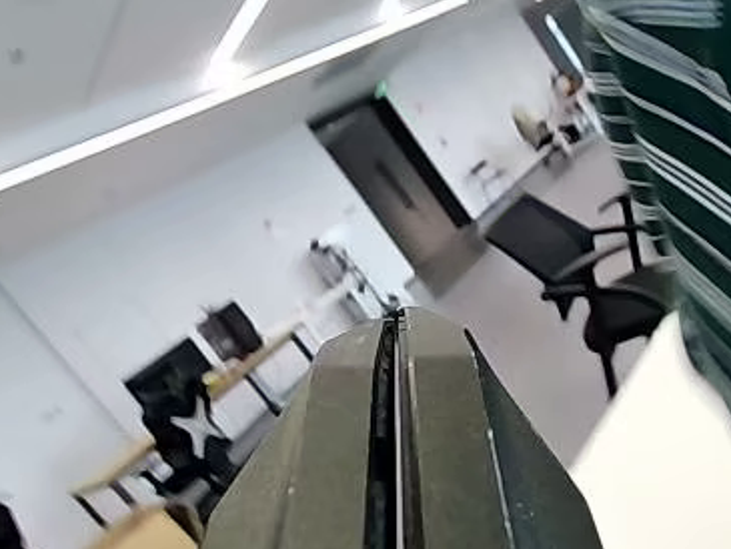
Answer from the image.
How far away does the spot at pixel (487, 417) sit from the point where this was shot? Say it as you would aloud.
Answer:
Seven centimetres
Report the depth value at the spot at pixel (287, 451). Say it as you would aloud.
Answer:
Seven centimetres
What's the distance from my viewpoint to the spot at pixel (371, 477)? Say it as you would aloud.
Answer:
Six centimetres
